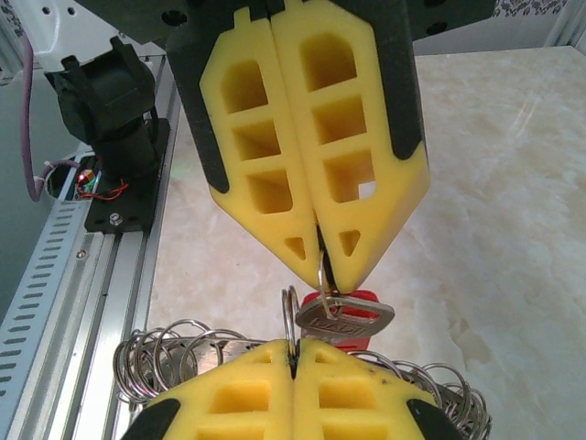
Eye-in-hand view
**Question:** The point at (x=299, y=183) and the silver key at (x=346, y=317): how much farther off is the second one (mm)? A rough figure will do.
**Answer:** 23

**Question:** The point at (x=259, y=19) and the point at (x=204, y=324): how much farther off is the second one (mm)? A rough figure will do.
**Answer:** 241

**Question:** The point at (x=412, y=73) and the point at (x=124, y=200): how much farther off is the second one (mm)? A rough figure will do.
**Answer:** 337

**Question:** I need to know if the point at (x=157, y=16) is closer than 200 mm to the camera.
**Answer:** Yes

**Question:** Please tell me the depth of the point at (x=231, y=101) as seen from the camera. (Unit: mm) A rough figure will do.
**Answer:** 82

